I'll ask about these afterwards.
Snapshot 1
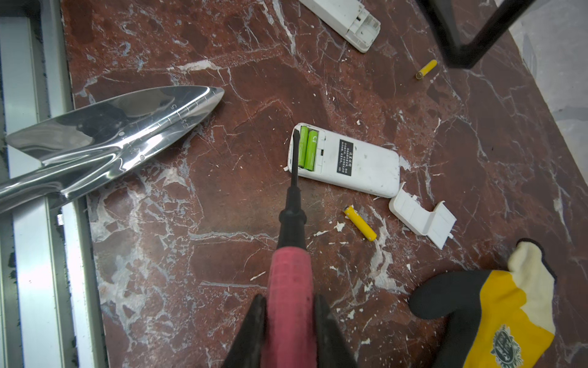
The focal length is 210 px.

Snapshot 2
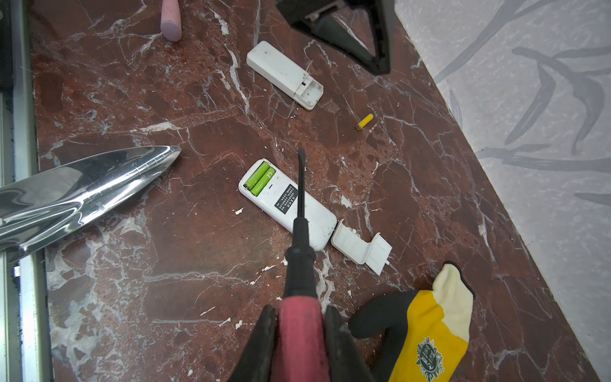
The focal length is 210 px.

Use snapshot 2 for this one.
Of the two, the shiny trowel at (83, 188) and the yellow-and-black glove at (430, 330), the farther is the yellow-and-black glove.
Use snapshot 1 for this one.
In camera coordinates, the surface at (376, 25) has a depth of 29.8 centimetres.
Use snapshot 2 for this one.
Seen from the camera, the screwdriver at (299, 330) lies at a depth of 7.9 centimetres.
